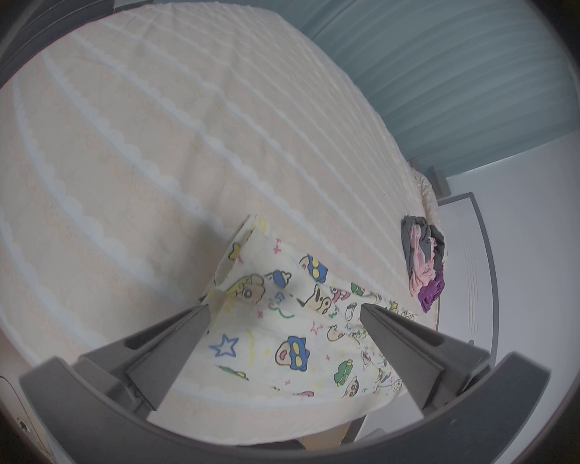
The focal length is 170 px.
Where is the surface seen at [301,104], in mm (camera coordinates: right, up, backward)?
(28, 285, -312)

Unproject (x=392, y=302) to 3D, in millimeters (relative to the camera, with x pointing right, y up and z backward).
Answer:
(264, -182, -368)

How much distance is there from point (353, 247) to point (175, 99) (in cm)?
37.1

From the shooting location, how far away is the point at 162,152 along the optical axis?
0.13 metres

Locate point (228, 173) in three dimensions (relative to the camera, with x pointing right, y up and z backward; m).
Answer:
(-0.072, 0.069, -0.180)

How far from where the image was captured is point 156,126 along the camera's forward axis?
13.1 cm

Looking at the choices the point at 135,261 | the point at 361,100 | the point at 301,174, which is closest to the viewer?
the point at 135,261

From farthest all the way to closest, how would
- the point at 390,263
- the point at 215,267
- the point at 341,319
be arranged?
the point at 390,263
the point at 341,319
the point at 215,267

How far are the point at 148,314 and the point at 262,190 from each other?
18.1cm

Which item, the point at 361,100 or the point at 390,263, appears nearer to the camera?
the point at 390,263

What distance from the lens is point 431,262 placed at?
0.54m

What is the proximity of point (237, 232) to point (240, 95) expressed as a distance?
0.23 meters

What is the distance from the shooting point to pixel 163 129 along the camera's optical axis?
13.6 centimetres

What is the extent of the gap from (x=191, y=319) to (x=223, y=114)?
0.24 meters

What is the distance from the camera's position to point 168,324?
2.28 inches

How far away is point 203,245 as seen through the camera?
14.8 centimetres

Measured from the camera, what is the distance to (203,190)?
6.20 inches

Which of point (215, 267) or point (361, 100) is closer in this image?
point (215, 267)

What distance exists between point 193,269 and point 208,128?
0.553 feet

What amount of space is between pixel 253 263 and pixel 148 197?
0.382 feet

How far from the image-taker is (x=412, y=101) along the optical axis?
0.87m

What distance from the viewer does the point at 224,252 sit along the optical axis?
161 mm

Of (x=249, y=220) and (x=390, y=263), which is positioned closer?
(x=249, y=220)
